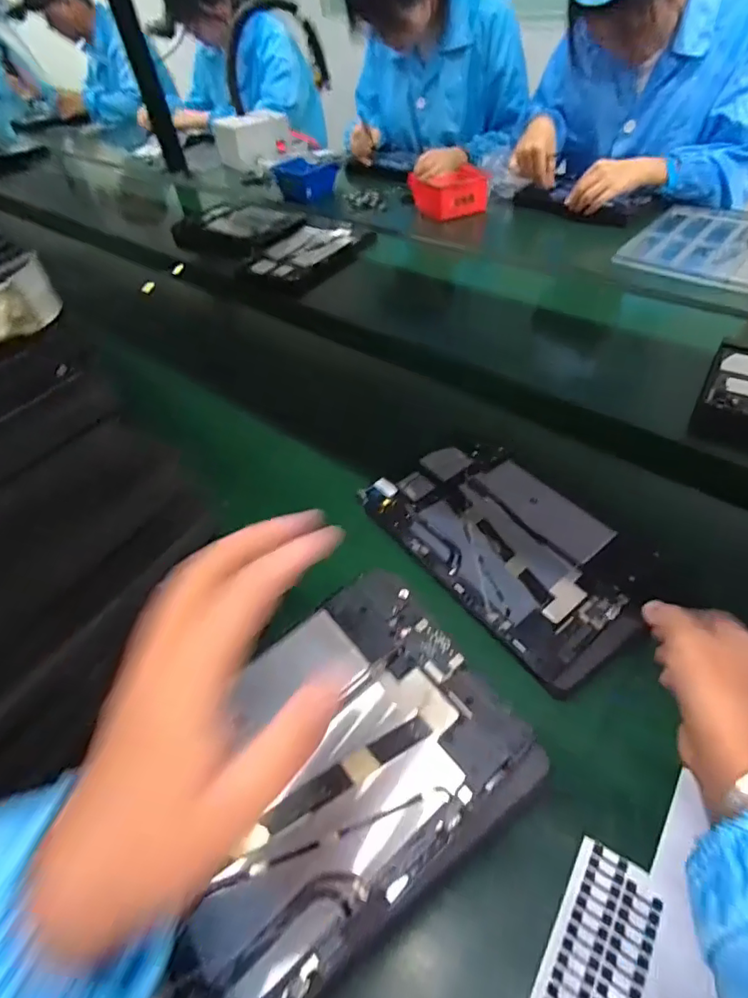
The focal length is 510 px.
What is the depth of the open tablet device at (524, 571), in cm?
45.6
